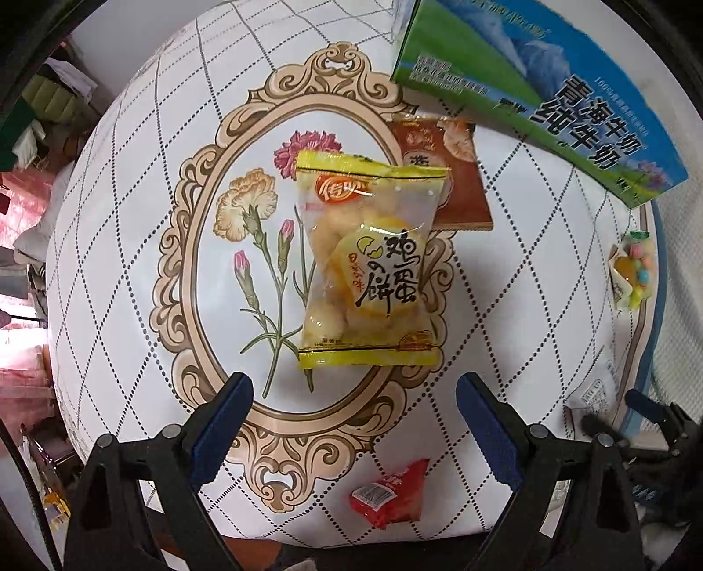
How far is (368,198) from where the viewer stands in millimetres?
154

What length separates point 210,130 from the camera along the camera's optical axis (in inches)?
6.26

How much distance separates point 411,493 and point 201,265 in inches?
8.82

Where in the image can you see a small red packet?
[389, 494]

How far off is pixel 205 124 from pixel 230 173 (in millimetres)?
57

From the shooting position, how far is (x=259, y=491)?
163 millimetres

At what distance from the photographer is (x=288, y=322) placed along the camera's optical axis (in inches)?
6.52

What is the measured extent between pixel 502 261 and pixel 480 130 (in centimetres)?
11.3

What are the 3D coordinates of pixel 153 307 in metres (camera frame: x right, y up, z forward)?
(-0.146, -0.008, 0.158)

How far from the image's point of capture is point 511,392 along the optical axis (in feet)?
0.557

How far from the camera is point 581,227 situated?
0.181 m

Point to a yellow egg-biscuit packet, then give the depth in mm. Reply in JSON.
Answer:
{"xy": [369, 263], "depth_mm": 156}

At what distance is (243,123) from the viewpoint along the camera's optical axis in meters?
0.163

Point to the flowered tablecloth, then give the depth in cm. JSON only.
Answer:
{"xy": [131, 197], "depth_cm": 14.9}

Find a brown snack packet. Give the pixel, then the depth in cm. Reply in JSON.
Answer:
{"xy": [452, 175], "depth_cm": 17.1}

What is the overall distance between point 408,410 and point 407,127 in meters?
0.207

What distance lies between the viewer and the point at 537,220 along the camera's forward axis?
177mm

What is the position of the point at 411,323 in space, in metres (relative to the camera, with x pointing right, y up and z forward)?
(0.036, -0.016, 0.168)
